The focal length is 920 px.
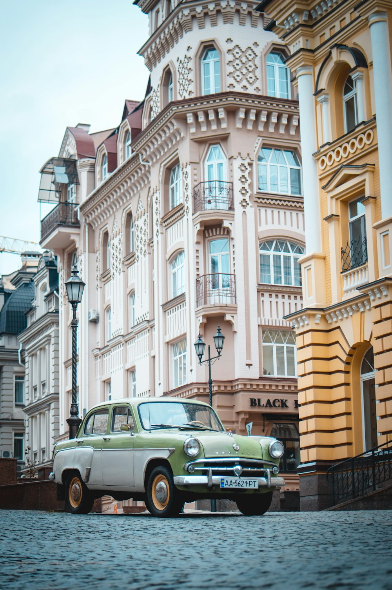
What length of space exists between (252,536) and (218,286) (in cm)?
2441

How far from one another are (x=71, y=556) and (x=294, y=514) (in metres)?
7.78

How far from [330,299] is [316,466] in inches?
159

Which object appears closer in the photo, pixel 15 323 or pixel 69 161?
pixel 69 161

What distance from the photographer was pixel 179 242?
116ft

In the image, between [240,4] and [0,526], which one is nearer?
[0,526]

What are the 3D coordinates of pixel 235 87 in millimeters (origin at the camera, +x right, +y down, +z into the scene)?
(1486, -7816, 34875)

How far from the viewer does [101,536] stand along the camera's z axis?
10031 millimetres

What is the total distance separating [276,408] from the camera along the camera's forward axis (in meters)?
32.8

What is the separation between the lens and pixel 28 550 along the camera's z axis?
28.3 feet

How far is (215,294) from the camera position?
109ft

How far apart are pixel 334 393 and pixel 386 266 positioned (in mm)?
3516

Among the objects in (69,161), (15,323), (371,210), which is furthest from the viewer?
(15,323)

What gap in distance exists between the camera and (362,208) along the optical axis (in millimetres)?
22297

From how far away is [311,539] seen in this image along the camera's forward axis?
856 cm

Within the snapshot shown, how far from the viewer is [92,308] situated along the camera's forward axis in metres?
45.9

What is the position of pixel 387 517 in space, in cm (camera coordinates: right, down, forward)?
(240, 278, 1156)

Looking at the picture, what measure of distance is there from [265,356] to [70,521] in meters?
21.3

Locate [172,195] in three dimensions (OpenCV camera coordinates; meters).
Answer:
(-0.94, -4.01, 37.19)

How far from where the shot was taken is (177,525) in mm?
11344

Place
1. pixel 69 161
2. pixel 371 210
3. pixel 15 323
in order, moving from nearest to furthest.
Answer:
1. pixel 371 210
2. pixel 69 161
3. pixel 15 323

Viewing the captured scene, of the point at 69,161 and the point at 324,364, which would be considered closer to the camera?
the point at 324,364

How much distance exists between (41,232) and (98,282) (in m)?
6.95
